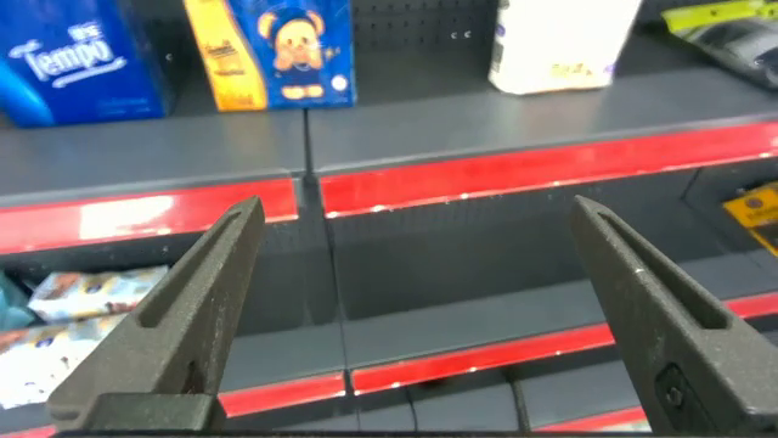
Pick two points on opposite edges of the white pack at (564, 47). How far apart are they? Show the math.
Real size ≈ 15.3 cm
Opposite edges: (494, 47), (623, 47)
Size in pixels = 623 − 494 = 129 px
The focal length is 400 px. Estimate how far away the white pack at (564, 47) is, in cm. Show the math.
Distance = focal length × real size / size in pixels = 400 × 15.3 / 129 = 47.4 cm
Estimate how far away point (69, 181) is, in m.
0.358
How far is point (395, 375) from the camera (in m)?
0.682
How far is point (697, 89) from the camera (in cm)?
50.6
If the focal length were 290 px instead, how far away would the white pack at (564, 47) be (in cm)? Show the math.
Distance = focal length × real size / size in pixels = 290 × 15.3 / 129 = 34.4 cm
